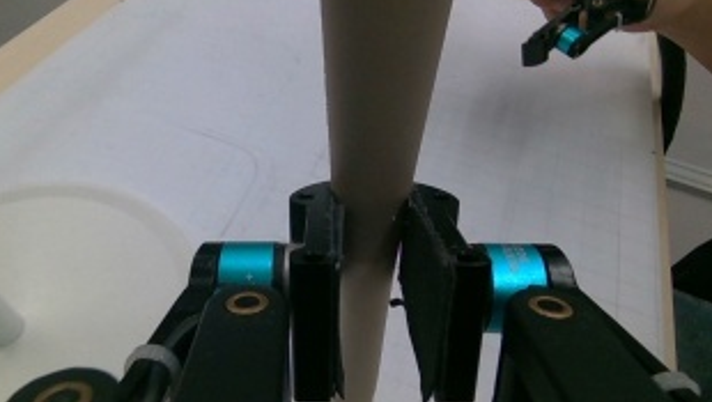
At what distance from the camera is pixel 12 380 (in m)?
0.236

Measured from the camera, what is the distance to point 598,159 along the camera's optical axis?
407 mm

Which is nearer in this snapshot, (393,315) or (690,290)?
(393,315)

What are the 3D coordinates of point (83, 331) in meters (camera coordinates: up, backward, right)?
(-0.070, -0.257, -0.146)

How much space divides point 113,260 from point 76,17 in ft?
1.001

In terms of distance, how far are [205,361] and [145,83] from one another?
0.405 m

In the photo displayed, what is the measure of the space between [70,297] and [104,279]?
20 mm

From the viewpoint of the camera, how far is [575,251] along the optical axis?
1.130 ft

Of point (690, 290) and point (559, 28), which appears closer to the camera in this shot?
point (559, 28)

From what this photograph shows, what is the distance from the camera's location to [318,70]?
44.4cm

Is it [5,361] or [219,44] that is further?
[219,44]

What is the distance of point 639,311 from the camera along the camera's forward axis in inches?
12.63

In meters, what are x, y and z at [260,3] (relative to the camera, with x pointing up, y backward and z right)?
(0.203, -0.507, -0.099)

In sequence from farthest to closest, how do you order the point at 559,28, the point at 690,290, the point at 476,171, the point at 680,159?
the point at 680,159
the point at 690,290
the point at 476,171
the point at 559,28

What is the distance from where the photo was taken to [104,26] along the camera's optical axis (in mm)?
456

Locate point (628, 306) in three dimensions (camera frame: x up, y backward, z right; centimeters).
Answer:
(-6.6, -32.1, 16.9)

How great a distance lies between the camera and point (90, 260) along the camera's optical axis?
0.284 metres

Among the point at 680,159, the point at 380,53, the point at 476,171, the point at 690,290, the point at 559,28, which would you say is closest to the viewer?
the point at 380,53

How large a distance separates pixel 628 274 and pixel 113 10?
497mm

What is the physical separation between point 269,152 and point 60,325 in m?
0.182

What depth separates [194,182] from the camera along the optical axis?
1.136 feet

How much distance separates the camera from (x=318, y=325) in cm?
7.7

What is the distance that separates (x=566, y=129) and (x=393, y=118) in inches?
15.19
